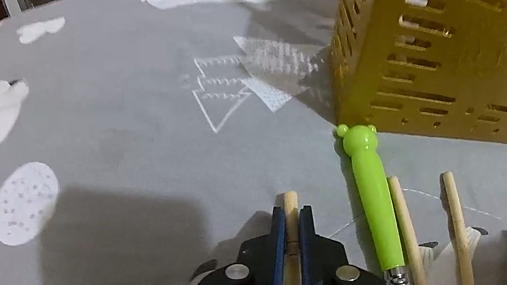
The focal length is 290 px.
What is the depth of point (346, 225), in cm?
13.3
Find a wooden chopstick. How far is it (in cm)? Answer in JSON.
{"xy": [455, 209], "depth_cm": 13.5}
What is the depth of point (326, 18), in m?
0.235
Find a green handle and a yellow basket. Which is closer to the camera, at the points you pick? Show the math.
Green handle: at (360, 140), depth: about 14.9 cm
Yellow basket: at (460, 33), depth: about 11.2 cm
Comparison: 11.2 < 14.9
Closer to the camera: yellow basket
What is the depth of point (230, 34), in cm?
21.0
